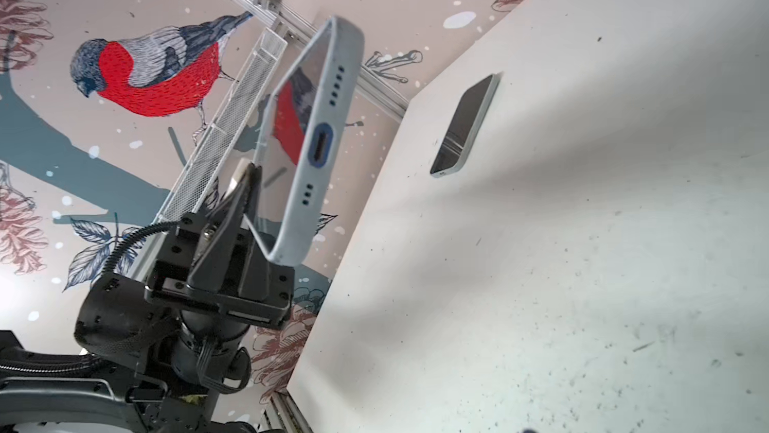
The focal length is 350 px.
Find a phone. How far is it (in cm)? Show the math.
Location: (475, 101)
Opposite edges: (443, 175), (484, 78)
Size in the image = sqrt((484 - 443)**2 + (175 - 78)**2) = 105 px
Actual size ~ 15.6 cm
Distance from the camera = focal length * actual size / size in the image = 350 * 15.6 / 105 = 52.0 cm
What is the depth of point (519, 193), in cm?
35.6
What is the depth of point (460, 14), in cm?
64.0
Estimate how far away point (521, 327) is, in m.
0.281
